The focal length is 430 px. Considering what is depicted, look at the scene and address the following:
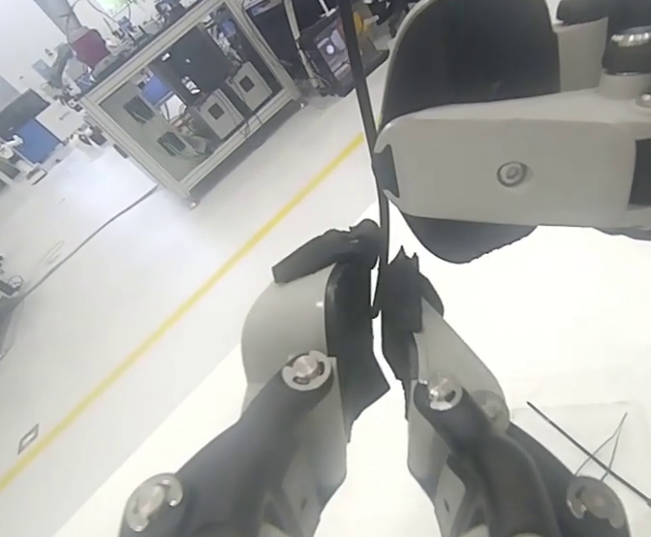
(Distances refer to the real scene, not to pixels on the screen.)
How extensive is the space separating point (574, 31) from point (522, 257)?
359mm

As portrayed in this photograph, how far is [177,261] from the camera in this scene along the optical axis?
112.53 inches

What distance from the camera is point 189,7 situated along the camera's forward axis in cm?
313.7

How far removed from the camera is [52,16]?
10.552ft

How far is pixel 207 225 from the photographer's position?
2961 mm

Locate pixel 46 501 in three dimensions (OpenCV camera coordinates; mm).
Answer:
(-1150, 986, 1966)

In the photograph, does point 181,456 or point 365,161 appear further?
point 365,161

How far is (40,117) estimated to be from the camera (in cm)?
587.7

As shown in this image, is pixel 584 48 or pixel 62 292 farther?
pixel 62 292

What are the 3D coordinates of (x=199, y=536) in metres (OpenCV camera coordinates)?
(-0.018, 0.040, 0.067)

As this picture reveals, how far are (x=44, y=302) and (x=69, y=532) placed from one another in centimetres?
372.1

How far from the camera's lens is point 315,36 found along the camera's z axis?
2971 millimetres

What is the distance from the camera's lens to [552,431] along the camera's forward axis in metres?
0.29

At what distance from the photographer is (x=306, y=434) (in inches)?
3.42

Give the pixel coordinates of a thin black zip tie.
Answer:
(349, 22)

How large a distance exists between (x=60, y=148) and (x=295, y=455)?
7.03 meters

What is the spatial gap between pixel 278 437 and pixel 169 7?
152.47 inches

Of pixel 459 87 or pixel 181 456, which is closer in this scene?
pixel 459 87
